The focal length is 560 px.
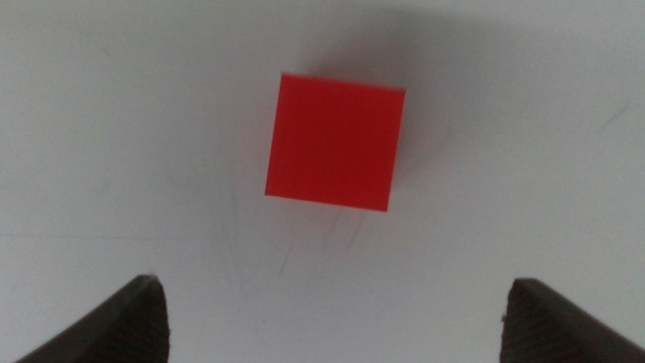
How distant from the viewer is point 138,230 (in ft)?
0.88

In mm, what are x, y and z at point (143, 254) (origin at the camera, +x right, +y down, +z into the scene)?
(-87, 36, 269)

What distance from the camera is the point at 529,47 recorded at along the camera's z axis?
27.1 cm

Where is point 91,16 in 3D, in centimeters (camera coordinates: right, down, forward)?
(-11.1, -7.9, 26.3)

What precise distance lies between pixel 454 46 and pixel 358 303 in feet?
0.43

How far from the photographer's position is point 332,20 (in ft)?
0.88

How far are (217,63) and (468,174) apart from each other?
132mm

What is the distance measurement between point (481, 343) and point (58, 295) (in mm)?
206

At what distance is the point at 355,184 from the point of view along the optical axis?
0.727 ft

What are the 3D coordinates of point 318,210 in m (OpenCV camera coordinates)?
(-0.002, 0.014, 0.270)

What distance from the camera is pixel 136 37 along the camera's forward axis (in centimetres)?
26.5

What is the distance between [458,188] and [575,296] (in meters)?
0.08

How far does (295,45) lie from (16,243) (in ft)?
0.55

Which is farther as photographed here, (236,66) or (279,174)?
(236,66)

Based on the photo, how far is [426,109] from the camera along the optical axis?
0.27 metres

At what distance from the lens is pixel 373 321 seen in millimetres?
273

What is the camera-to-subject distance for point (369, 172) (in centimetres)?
22.1

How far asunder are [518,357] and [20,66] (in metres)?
0.25

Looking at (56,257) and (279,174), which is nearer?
(279,174)

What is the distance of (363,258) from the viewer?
0.27m

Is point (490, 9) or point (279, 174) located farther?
point (490, 9)
